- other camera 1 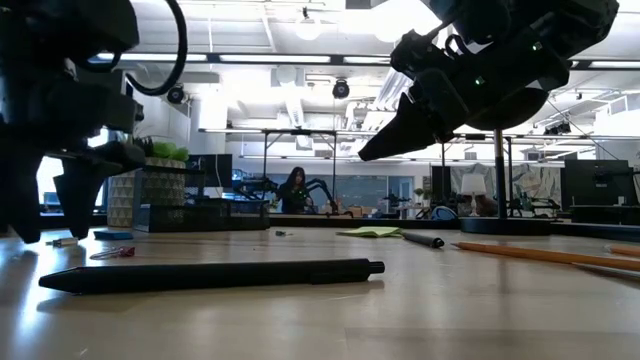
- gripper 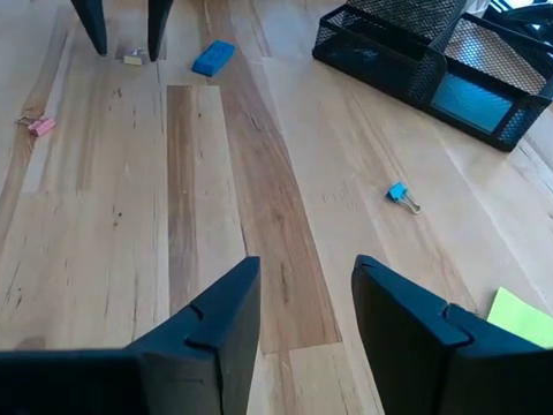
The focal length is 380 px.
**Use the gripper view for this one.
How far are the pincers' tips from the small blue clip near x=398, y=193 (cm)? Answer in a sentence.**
The distance separating the small blue clip near x=398, y=193 from the fingertips is 17.5cm.

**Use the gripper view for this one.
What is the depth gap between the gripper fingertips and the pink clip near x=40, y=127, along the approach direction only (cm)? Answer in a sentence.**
Ignoring sideways offset, the pink clip near x=40, y=127 is ahead of the fingertips along the tool axis by 17.1cm.

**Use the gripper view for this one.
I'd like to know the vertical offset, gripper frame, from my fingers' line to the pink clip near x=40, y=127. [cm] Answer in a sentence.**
The gripper's vertical error to the pink clip near x=40, y=127, expressed in its own frame, is 1.7cm up.

